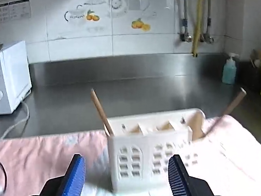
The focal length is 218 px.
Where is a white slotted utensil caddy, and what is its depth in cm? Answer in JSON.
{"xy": [149, 159], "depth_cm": 38.5}
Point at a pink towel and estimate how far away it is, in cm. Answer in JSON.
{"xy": [40, 159], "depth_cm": 51.5}
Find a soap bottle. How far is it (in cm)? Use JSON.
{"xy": [229, 69], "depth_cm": 103.0}
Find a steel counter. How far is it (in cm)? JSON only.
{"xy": [124, 85], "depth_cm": 105.1}
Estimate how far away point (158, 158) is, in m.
0.387
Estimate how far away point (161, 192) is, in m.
0.413
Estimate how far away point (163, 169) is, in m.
0.402
